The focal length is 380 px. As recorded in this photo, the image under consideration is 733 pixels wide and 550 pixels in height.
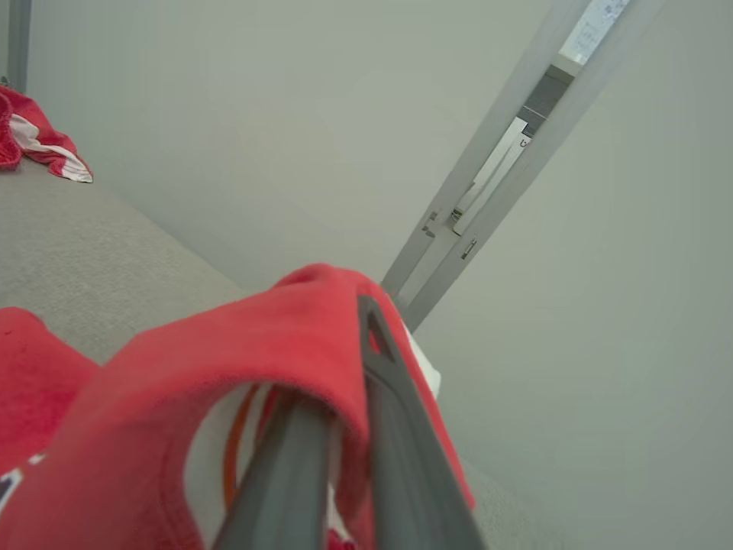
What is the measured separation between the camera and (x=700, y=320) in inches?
20.78

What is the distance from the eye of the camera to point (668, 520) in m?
0.639

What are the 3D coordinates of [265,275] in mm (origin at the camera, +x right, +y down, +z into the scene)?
(-204, 1, 745)

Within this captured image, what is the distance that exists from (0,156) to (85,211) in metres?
0.119

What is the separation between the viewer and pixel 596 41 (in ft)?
1.547

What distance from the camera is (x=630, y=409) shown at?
59.7 cm

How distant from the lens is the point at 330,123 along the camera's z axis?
60.7cm

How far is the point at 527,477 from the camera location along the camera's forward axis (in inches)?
27.27

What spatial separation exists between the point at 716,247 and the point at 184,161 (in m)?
0.861

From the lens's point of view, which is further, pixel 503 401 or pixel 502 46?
pixel 503 401

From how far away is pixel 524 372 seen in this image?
24.85 inches

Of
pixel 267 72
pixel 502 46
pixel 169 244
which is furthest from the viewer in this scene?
pixel 267 72

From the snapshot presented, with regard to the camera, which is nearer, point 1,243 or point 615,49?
point 1,243

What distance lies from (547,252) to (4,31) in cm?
112.1

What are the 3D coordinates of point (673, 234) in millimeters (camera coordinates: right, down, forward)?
(393, -52, 506)

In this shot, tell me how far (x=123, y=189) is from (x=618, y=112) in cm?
91.9

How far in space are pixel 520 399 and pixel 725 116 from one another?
0.468m

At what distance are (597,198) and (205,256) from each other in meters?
0.702

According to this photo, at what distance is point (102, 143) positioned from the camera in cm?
77.9

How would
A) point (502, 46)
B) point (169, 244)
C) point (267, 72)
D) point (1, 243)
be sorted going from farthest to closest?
point (267, 72), point (502, 46), point (169, 244), point (1, 243)

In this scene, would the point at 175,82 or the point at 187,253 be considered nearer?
the point at 187,253

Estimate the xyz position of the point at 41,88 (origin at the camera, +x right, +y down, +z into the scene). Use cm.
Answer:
(-75.8, -43.8, 78.8)

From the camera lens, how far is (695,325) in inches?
20.96
